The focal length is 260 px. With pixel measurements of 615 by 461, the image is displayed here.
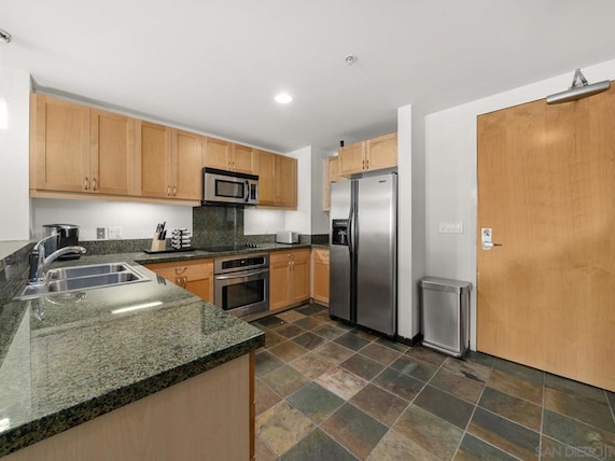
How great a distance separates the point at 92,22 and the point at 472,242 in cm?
329

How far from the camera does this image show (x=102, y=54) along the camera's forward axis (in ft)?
5.60

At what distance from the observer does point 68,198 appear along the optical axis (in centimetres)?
216

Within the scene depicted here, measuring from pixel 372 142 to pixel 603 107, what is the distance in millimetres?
1705

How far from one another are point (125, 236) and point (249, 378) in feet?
8.60

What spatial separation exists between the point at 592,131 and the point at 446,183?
3.28ft

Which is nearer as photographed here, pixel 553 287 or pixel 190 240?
pixel 553 287

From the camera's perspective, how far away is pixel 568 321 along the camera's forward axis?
6.96 feet

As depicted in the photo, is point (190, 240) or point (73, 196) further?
point (190, 240)

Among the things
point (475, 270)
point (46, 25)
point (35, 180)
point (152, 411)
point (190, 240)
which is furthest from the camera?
point (190, 240)

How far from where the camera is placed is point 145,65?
1847 mm

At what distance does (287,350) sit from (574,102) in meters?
3.05

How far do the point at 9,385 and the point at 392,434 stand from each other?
1.71 m

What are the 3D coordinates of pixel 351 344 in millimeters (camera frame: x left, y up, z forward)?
(-420, -1118, 2592)

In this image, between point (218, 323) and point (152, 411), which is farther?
point (218, 323)

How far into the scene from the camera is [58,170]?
6.69ft

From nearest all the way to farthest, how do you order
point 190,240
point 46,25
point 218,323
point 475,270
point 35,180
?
1. point 218,323
2. point 46,25
3. point 35,180
4. point 475,270
5. point 190,240

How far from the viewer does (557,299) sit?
7.10ft

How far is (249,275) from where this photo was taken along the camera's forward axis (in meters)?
2.98

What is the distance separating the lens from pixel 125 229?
266cm

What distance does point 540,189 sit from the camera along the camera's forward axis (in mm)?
2217

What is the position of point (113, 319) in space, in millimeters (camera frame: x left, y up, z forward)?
(668, -305, 857)

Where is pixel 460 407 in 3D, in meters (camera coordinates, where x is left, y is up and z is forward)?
(-0.98, -1.14, 1.74)
